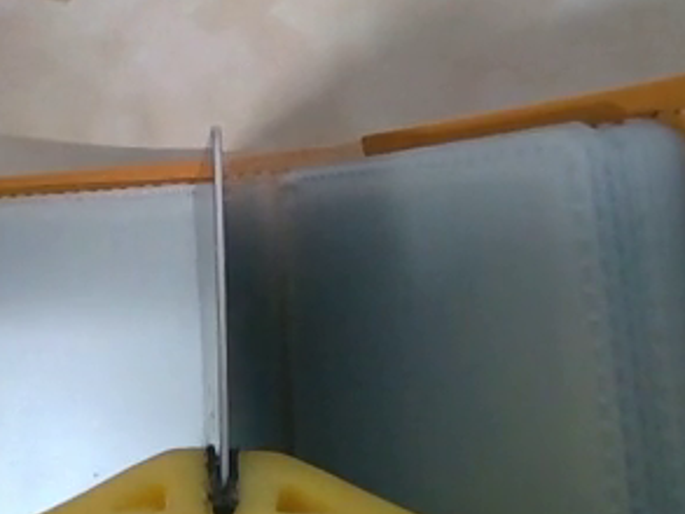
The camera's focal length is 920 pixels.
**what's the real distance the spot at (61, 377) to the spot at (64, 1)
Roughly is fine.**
Somewhere around 7 cm.

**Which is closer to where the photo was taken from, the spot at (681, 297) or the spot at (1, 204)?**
the spot at (681, 297)

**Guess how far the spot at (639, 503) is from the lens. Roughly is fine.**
11 cm, roughly.

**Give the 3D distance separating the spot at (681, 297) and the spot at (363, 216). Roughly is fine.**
~4 cm

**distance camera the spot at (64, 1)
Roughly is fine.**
It's about 16 cm away.

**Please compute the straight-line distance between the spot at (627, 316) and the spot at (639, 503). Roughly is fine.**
approx 2 cm

